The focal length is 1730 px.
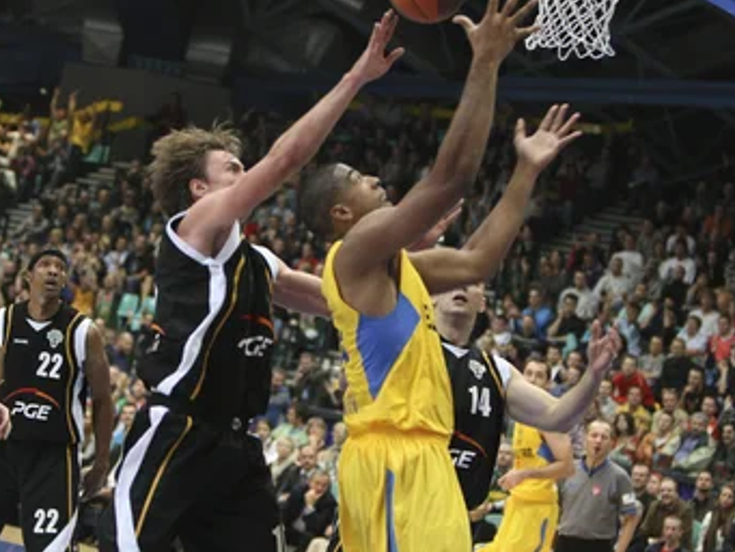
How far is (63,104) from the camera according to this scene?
101 ft

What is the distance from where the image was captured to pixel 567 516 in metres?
11.6

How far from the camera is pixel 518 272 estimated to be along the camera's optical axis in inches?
865

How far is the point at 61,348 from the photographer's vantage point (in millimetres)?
8878

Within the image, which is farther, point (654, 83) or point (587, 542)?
point (654, 83)

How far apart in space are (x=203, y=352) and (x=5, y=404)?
9.47 ft

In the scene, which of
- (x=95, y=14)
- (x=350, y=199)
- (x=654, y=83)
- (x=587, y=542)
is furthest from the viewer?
(x=95, y=14)

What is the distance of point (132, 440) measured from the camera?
6212 mm

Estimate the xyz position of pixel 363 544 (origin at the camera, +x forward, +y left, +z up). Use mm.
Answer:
(5770, 15, -891)

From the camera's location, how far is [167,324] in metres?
6.29

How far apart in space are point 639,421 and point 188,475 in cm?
1073

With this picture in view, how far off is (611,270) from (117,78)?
11744 mm

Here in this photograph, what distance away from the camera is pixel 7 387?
886cm

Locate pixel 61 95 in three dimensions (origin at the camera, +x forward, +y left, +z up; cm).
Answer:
(3073, 548, 322)

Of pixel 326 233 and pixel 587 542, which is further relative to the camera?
pixel 587 542

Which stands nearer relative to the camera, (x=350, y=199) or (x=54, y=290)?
(x=350, y=199)

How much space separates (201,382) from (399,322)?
877 mm

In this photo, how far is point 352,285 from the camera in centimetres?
570

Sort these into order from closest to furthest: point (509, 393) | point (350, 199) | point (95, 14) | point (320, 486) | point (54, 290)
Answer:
point (350, 199) → point (509, 393) → point (54, 290) → point (320, 486) → point (95, 14)

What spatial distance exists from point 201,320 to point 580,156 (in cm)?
2127

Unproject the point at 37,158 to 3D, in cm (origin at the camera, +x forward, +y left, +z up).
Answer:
(3002, 576, 205)

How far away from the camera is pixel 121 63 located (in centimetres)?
2979

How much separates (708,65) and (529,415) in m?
17.9
